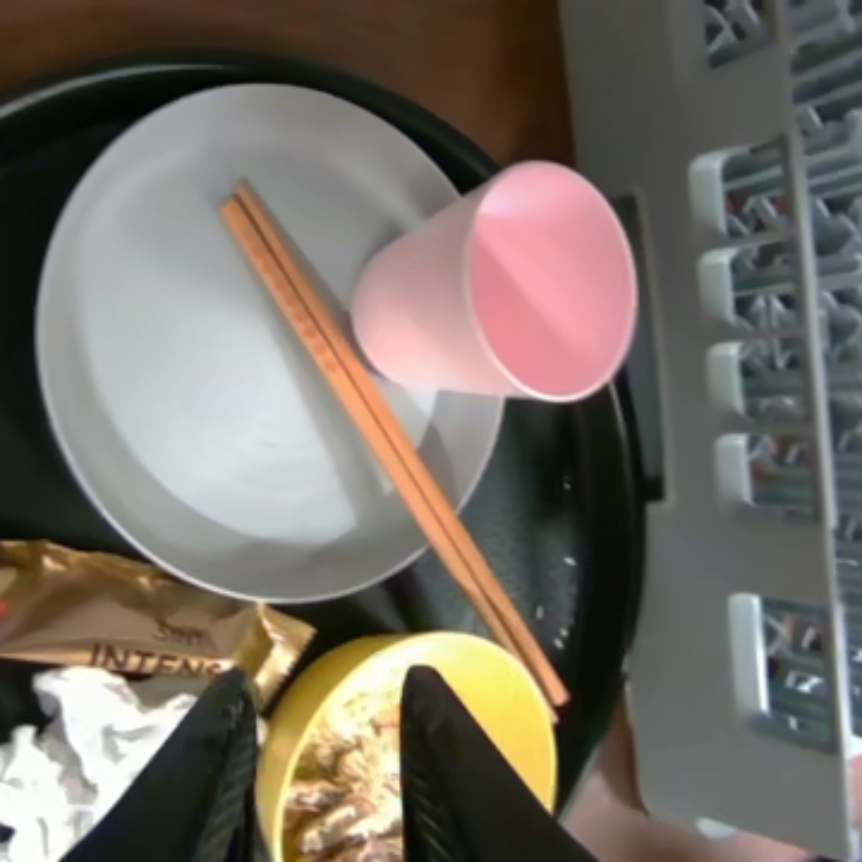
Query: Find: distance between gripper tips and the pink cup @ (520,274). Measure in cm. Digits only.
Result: 21.7
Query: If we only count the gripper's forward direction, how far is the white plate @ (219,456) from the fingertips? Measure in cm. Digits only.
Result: 18.3
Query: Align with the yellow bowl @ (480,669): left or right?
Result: right
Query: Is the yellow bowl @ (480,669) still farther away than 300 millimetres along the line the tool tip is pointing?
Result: No
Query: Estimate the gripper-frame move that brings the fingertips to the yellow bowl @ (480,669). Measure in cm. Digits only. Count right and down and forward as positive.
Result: [5.7, 14.2, 15.9]
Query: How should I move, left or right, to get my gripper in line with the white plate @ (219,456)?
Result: left
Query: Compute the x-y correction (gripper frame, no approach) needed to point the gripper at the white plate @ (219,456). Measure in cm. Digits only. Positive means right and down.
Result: [-4.2, 6.2]
